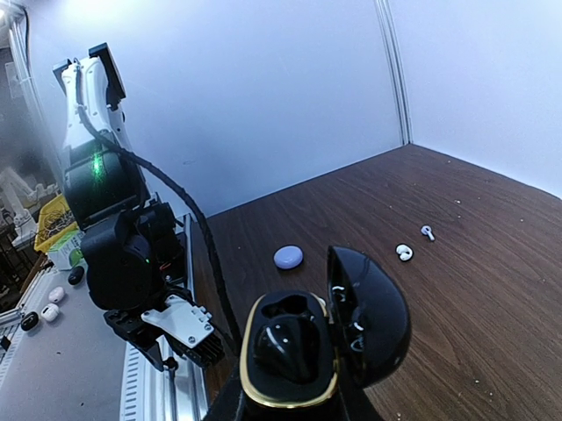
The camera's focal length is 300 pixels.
Guess how far point (83, 205) is from the lens. Report lengths in millimetres. Tell me briefly. Maybe 245 mm.
What is the Euclidean distance between point (83, 205) and point (317, 324)? Report lengths in millimetres. Tell me briefly. I'd say 264 mm.
Which sits closer to the camera, point (95, 360) or point (376, 163), in this frame? Tell me briefly. Looks like point (95, 360).
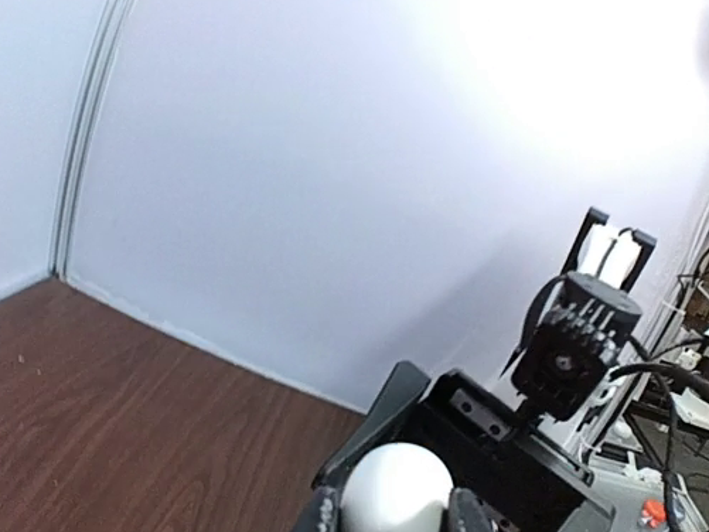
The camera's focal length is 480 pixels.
Guess how far point (520, 214) is from the lens. Report lengths in millimetres. Tell me briefly. Maybe 668 mm.
What is the Euclidean distance between point (273, 429) and point (245, 500)? Report lengths in millimetres. Tell me briefly. I'd say 141 mm.
Which sits closer to the camera, point (580, 365) or point (633, 401), in this frame? Tell me briefly. Looks like point (580, 365).
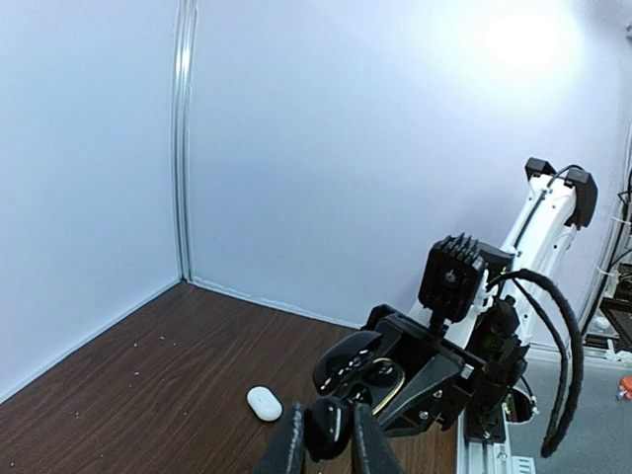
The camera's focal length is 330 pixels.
Guess how far point (483, 35) is from the lens. Report lengths in millimetres. Tell me briefly. Maybe 495 mm.
What is the Euclidean distance between point (483, 35) and point (87, 46)? Report lengths in millimetres. Tell me briefly. I'd say 759 mm.
Which sits closer to the camera, point (274, 419) or point (416, 280), in this frame? Tell me briefly. Looks like point (274, 419).
